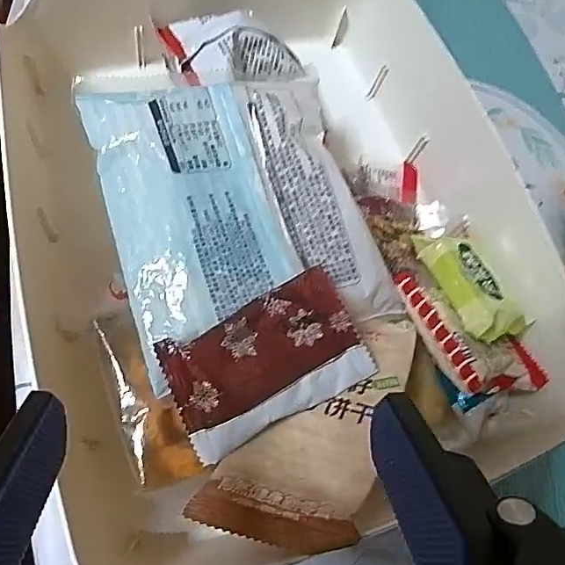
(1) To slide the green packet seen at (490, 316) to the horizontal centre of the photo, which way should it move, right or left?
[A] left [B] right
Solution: A
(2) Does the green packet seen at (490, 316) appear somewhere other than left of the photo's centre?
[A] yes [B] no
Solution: A
